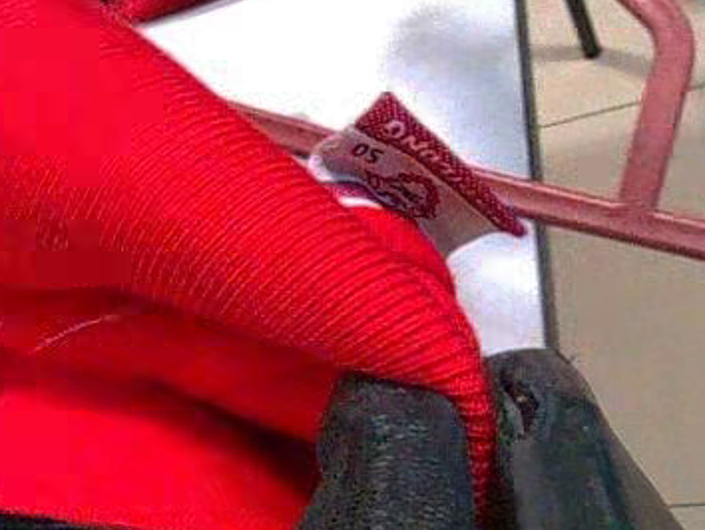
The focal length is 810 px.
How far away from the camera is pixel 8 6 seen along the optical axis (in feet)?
0.339

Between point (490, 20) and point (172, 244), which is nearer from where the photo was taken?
point (172, 244)

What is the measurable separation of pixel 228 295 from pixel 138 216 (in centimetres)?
1.2

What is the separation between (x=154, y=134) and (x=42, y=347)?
0.066 m

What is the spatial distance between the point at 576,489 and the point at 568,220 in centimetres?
8.3

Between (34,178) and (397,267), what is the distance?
43mm

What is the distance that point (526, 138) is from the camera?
0.270 metres

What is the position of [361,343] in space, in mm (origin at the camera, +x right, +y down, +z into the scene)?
(1, 7, 75)

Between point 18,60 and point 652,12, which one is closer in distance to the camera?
point 18,60

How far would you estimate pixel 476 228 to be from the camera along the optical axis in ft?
0.443

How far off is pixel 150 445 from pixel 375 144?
0.058 meters

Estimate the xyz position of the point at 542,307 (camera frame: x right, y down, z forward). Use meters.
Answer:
(0.057, 0.013, 0.238)

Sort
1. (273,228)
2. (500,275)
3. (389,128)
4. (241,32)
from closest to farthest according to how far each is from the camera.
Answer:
(273,228)
(389,128)
(500,275)
(241,32)

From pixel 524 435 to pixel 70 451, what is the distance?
8.7cm

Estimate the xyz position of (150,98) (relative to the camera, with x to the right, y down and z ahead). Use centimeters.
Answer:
(-2.2, -1.8, 8.9)

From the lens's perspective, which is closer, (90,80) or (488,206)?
(90,80)

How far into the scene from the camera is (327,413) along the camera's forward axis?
0.075 meters

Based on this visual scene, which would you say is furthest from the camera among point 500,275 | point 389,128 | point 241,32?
point 241,32

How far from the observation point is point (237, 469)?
0.119 m

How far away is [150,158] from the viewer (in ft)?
0.271

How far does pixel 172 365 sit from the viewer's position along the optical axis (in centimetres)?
12.1

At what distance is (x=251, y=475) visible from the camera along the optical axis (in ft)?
0.388

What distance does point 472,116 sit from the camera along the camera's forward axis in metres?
0.285
